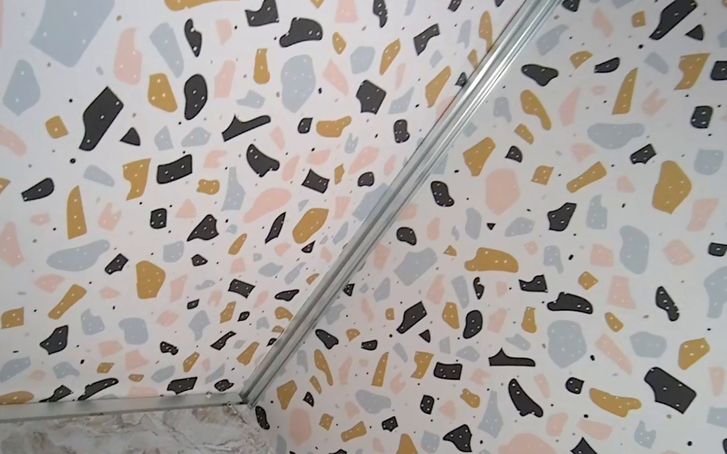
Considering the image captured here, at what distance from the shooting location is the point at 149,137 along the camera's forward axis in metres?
0.51

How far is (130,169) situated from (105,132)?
1.88 inches

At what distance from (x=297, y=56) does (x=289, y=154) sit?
0.12m

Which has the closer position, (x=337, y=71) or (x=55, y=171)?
(x=55, y=171)

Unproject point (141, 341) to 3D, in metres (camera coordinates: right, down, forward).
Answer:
(-0.316, 0.152, 0.656)

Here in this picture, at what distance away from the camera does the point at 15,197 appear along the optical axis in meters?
0.44

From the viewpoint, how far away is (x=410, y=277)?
0.83 metres

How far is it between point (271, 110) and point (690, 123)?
1.731 ft

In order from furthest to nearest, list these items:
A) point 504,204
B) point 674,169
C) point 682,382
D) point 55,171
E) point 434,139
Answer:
1. point 434,139
2. point 504,204
3. point 674,169
4. point 682,382
5. point 55,171

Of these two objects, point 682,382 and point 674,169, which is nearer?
point 682,382

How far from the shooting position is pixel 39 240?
479mm

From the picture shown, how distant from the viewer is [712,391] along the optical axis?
0.63 metres

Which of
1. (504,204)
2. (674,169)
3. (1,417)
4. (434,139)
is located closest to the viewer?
(1,417)

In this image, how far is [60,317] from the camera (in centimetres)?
54.1

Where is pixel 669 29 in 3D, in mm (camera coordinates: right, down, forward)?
(387, -228, 743)

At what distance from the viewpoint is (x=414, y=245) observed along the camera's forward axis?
83.9cm

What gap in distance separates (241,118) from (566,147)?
462 mm

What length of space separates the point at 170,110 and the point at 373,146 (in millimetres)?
334

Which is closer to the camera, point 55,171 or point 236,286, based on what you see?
point 55,171

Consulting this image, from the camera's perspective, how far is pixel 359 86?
68.7cm

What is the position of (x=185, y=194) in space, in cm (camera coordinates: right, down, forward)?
(-21.3, -3.3, 58.0)

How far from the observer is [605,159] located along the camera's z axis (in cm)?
74.0

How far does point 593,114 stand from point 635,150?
74 mm
